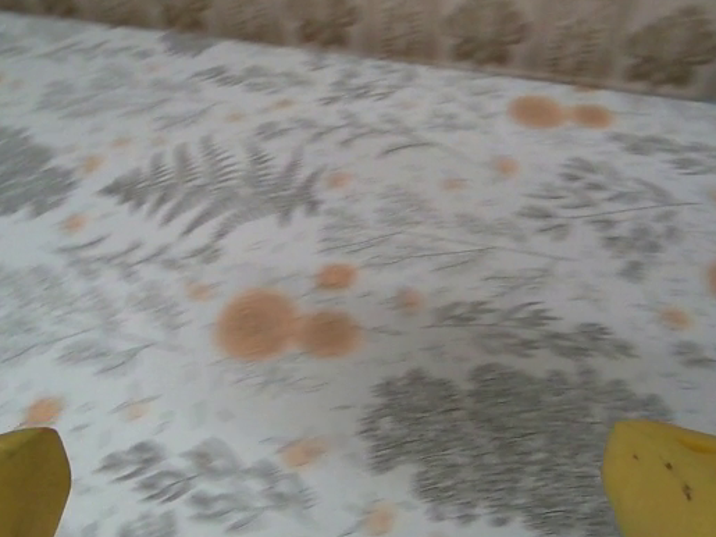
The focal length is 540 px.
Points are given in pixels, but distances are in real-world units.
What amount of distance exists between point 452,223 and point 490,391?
0.11 m

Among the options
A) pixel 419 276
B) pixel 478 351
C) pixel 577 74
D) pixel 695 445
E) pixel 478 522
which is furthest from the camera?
pixel 577 74

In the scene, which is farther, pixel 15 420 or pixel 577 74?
pixel 577 74

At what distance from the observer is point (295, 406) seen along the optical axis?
281mm

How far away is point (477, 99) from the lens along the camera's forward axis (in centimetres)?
42.5

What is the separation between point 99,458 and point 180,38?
0.38 metres

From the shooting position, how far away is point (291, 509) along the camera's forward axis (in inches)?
9.95

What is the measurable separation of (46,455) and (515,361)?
24.9 centimetres

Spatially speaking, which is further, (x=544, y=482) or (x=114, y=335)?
(x=114, y=335)

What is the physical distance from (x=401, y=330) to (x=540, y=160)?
17.0 cm

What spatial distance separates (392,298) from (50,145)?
292 millimetres

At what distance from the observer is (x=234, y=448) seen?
0.882 feet

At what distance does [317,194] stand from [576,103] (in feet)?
0.71

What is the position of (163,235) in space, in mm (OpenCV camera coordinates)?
(-127, -21, 348)

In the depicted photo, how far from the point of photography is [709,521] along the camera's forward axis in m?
0.07

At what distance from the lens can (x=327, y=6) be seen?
17.91 inches

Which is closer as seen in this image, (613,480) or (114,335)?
(613,480)

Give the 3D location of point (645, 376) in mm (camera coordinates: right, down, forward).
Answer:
(149, 56, 291)

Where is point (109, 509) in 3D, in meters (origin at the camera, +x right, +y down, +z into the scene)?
(-0.117, 0.113, 0.252)

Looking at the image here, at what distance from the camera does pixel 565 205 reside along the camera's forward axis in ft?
1.18

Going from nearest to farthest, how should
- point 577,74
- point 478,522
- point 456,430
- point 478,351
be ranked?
1. point 478,522
2. point 456,430
3. point 478,351
4. point 577,74

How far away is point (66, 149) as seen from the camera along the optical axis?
39.8 centimetres

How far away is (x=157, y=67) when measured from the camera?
1.501 ft
